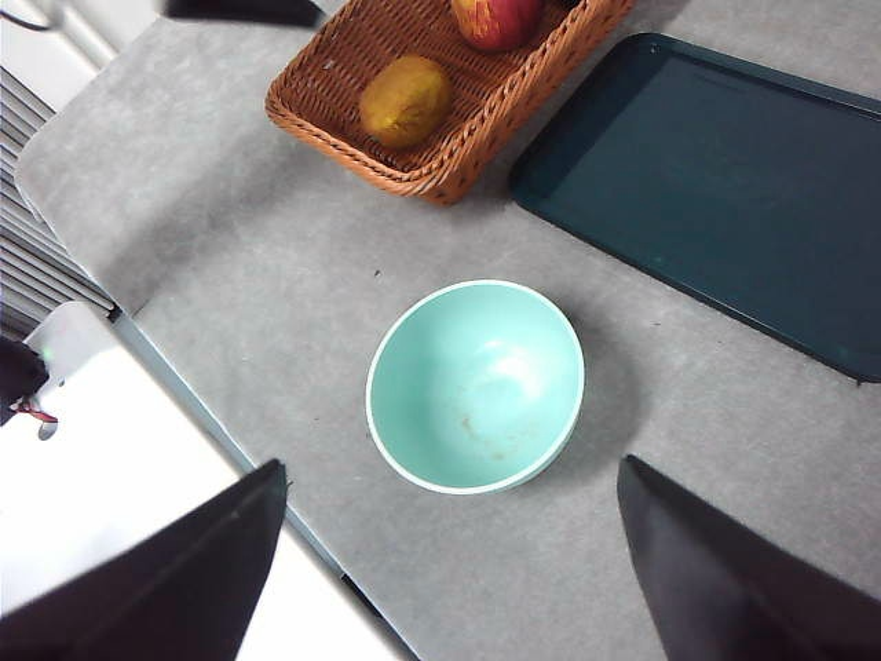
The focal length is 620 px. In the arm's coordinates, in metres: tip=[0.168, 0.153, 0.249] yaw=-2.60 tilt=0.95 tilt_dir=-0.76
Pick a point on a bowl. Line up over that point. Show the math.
Bowl: pixel (475, 387)
Spot straight below the gripper: (612, 609)
Offset right in the image ≈ -0.066 m
Offset up in the image ≈ 0.126 m
Image right, in the arm's axes = (cos(yaw), sin(yaw)) = (cos(-2.60), sin(-2.60)) = (-0.857, -0.516)
Image up, in the arm's axes = (-sin(yaw), cos(yaw)) = (0.516, -0.857)
Move = offset right × image right + offset up × image up = -0.066 × (-0.857, -0.516) + 0.126 × (0.516, -0.857) = (0.122, -0.074) m
Goal = tip + move = (0.168, 0.153) + (0.122, -0.074) = (0.290, 0.079) m
Distance to move = √(0.122² + (-0.074)²) = 0.143 m
Lined up before the move (within 0.02 m)? 0.143 ≥ 0.02, so no
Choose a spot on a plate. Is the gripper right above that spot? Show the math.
Plate: pixel (716, 181)
Spot straight below the gripper: (612, 609)
Offset right in the image ≈ 0.096 m
Offset up in the image ≈ 0.239 m
Image right, in the arm's axes = (cos(yaw), sin(yaw)) = (cos(-2.60), sin(-2.60)) = (-0.857, -0.516)
Image up, in the arm's axes = (-sin(yaw), cos(yaw)) = (0.516, -0.857)
Move = offset right × image right + offset up × image up = 0.096 × (-0.857, -0.516) + 0.239 × (0.516, -0.857) = (0.041, -0.254) m
Goal = tip + move = (0.168, 0.153) + (0.041, -0.254) = (0.209, -0.101) m
Distance to move = √(0.041² + (-0.254)²) = 0.257 m
Lined up (within 0.02 m)? 0.257 ≥ 0.02, so no
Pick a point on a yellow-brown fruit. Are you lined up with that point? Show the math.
Yellow-brown fruit: pixel (406, 101)
Spot straight below the gripper: (612, 609)
Offset right in the image ≈ -0.094 m
Offset up in the image ≈ 0.329 m
Image right, in the arm's axes = (cos(yaw), sin(yaw)) = (cos(-2.60), sin(-2.60)) = (-0.857, -0.516)
Image up, in the arm's axes = (-sin(yaw), cos(yaw)) = (0.516, -0.857)
Move = offset right × image right + offset up × image up = -0.094 × (-0.857, -0.516) + 0.329 × (0.516, -0.857) = (0.250, -0.233) m
Goal = tip + move = (0.168, 0.153) + (0.250, -0.233) = (0.418, -0.080) m
Distance to move = √(0.250² + (-0.233)²) = 0.342 m
Lined up (within 0.02 m)? 0.342 ≥ 0.02, so no
